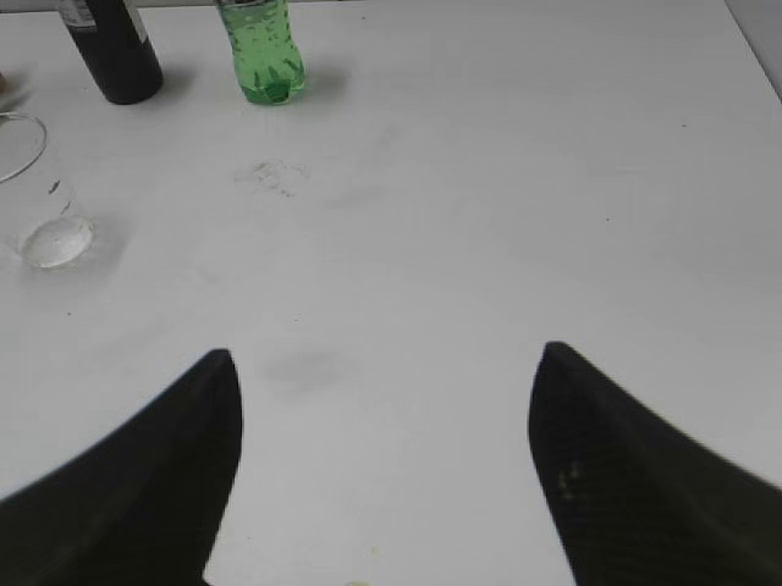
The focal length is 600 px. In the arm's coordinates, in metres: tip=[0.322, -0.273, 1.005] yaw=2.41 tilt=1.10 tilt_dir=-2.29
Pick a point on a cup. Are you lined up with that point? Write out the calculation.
Cup: pixel (44, 228)
Where the gripper would land if it went straight down: below the image
Gap right in the image ≈ -0.237 m
Gap up in the image ≈ 0.234 m
Image right, in the arm's axes = (cos(yaw), sin(yaw)) = (cos(2.41), sin(2.41)) = (-0.744, 0.668)
Image up, in the arm's axes = (-sin(yaw), cos(yaw)) = (-0.668, -0.744)
Move = gap right × image right + gap up × image up = -0.237 × (-0.744, 0.668) + 0.234 × (-0.668, -0.744) = (0.020, -0.332) m
Target = tip + move = (0.322, -0.273) + (0.020, -0.332) = (0.342, -0.605) m
Distance to move = √(0.020² + (-0.332)²) = 0.333 m
Lined up (within 0.02 m)? 0.333 ≥ 0.02, so no
